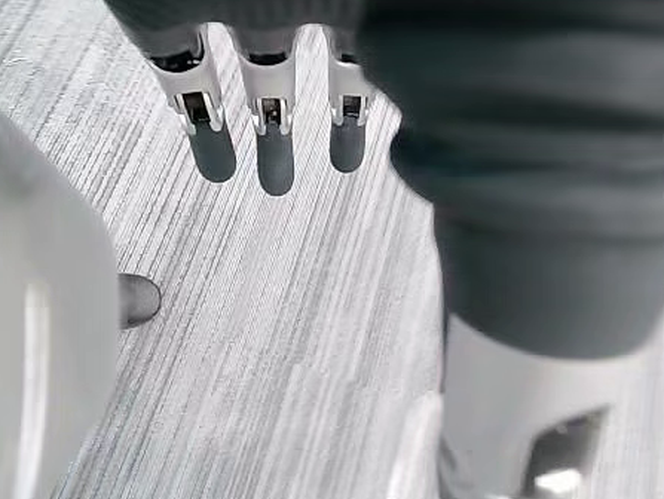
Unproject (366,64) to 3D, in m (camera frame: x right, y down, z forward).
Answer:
(0.005, -0.030, 0.075)

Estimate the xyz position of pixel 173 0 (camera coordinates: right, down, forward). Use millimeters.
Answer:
(-30, -47, 84)

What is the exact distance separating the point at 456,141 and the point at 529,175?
0.012 m

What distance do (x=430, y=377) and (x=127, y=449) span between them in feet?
1.582

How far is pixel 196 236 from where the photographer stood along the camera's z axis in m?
0.582

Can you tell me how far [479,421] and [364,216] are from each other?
24.18 inches

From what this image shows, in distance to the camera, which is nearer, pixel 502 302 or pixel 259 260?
pixel 502 302

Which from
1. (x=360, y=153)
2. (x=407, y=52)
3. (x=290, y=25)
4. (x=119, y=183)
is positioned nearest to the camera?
(x=407, y=52)

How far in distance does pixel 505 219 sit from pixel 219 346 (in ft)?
1.815

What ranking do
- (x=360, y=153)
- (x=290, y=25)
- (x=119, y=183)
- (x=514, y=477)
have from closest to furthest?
(x=290, y=25), (x=514, y=477), (x=360, y=153), (x=119, y=183)

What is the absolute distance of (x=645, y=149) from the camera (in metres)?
0.064

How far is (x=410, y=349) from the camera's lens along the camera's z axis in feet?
2.478

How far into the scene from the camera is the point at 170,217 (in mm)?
566

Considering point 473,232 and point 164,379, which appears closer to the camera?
point 473,232

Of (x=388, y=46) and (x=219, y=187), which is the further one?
(x=219, y=187)

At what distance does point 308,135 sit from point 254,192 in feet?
0.435

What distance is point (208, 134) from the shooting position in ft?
0.499

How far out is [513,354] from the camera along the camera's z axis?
0.102 metres

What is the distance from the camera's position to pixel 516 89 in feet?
0.206

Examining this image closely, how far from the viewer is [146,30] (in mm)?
95

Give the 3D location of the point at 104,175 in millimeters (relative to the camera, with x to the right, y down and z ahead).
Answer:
(-279, -90, 531)

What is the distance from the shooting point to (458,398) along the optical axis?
0.429 ft

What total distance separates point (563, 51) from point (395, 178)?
28.99 inches
